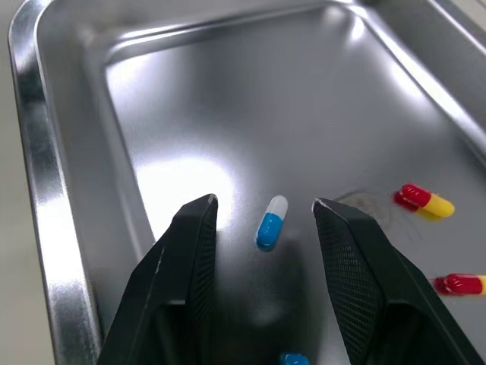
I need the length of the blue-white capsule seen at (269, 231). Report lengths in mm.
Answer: 24
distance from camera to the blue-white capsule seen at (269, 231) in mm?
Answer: 116
